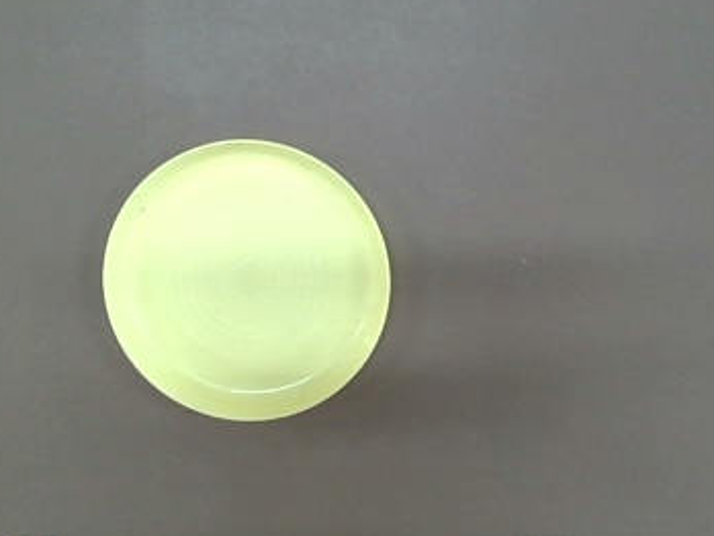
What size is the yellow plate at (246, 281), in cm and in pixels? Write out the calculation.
True size: about 18.8 cm
Edge pixels: (103, 280), (391, 280)
Apparent size = 391 - 103 = 288 px
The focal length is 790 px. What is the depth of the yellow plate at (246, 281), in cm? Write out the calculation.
Distance from the camera = focal length * true size / apparent size = 790 * 18.8 / 288 = 51.6 cm
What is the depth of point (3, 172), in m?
0.514
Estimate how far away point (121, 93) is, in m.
0.505
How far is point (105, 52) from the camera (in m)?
0.500
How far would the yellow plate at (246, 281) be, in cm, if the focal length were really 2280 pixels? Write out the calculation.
Distance from the camera = focal length * true size / apparent size = 2280 * 18.8 / 288 = 148.8 cm
